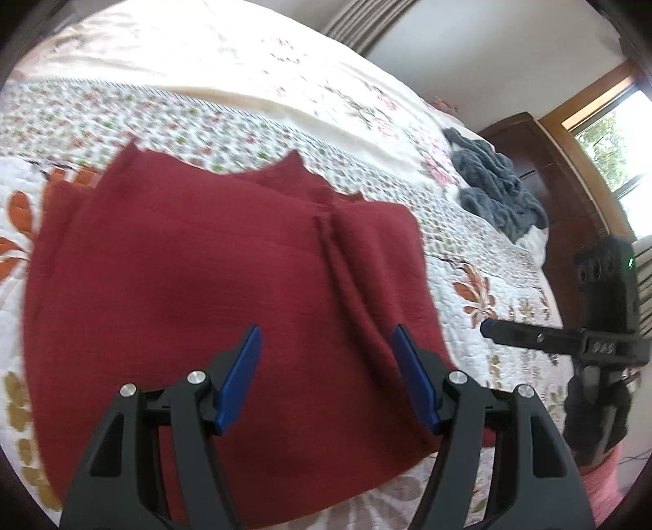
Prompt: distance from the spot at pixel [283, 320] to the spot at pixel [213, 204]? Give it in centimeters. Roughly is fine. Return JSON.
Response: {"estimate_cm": 11}

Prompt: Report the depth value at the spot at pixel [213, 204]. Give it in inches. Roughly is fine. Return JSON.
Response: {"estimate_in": 8}

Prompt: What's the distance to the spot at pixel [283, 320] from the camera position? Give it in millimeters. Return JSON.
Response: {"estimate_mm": 174}

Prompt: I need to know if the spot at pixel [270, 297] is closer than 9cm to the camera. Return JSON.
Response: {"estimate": false}

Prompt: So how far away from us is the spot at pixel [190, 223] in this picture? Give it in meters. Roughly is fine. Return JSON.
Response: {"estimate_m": 0.17}

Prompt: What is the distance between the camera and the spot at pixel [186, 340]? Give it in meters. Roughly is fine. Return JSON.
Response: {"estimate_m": 0.13}

